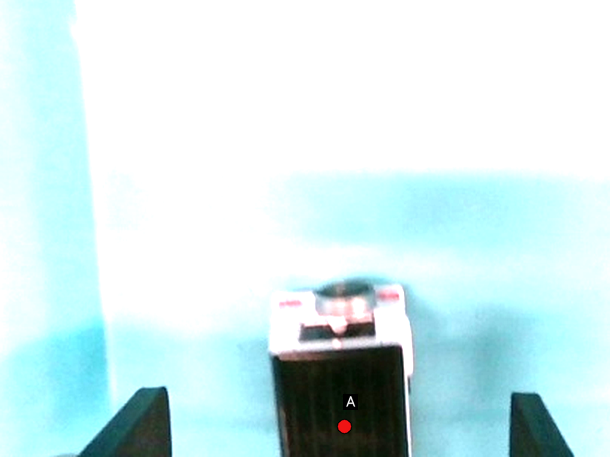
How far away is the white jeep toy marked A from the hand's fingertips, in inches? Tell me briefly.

Close to 1.1 in.

